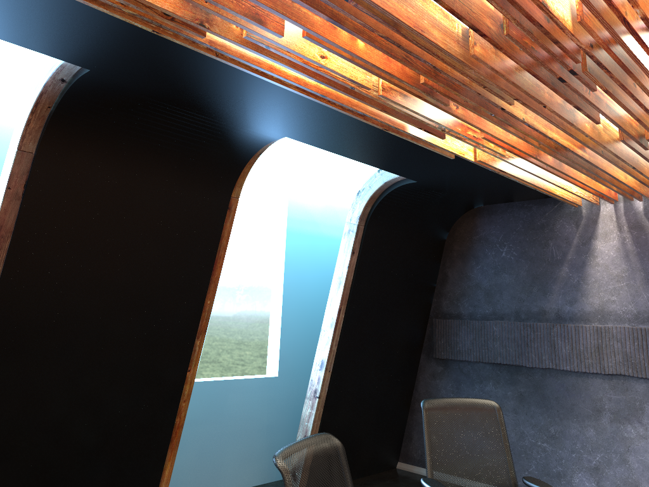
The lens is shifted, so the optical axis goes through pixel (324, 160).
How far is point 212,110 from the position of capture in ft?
12.4

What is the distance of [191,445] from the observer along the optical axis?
530 centimetres

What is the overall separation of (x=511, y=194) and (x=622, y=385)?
2058mm

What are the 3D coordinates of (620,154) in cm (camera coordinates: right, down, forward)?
(216, -4, 405)

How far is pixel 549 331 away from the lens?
5.78 metres

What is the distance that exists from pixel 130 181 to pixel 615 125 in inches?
128

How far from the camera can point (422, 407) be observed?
3.62 metres

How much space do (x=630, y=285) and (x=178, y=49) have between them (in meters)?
4.81

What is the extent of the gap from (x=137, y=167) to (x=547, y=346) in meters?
4.46

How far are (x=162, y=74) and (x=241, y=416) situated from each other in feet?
13.2

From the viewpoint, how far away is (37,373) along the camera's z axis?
3.67m

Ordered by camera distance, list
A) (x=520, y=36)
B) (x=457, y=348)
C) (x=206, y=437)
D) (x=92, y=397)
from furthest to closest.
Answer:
(x=457, y=348) > (x=206, y=437) > (x=92, y=397) > (x=520, y=36)

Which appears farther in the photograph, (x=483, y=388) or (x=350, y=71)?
(x=483, y=388)

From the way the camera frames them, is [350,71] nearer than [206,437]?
Yes

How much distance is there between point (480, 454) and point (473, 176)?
2.45m

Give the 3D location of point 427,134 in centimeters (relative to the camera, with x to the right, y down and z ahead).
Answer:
(72, -18, 389)

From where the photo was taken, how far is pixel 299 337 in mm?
6508

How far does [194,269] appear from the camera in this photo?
443cm

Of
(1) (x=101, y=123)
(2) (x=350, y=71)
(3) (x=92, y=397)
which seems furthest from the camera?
(3) (x=92, y=397)

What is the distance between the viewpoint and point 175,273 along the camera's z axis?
14.2ft

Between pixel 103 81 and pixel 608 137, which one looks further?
pixel 608 137

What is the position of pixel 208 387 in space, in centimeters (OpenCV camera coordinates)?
(-115, 227, 553)

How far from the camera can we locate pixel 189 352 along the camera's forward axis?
4469mm
